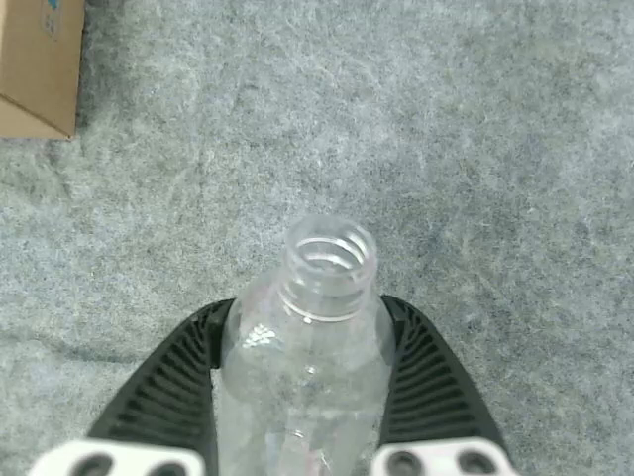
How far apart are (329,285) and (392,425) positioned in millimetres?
38

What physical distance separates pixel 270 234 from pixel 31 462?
0.138 meters

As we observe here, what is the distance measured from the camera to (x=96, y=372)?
18.8cm

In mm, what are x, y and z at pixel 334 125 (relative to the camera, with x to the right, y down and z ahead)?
(4, -50, 195)

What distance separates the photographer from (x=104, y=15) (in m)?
0.198

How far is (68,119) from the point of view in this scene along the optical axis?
18.7 centimetres

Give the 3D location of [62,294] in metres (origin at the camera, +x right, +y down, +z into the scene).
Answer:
(-0.111, 0.023, 0.190)

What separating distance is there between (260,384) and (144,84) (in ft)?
0.481

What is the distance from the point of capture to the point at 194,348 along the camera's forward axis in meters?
0.107

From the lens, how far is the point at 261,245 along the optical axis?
7.54 inches

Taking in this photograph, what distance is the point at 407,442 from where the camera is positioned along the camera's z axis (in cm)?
8.0

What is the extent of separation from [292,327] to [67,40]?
0.520 ft

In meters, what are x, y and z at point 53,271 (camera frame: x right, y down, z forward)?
(-0.116, 0.014, 0.191)

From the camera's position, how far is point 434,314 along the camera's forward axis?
0.622 feet

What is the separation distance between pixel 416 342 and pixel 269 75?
13.8cm

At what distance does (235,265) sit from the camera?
191 mm

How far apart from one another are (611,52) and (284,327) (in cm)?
19.2

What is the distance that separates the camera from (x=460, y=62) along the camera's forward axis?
198 mm
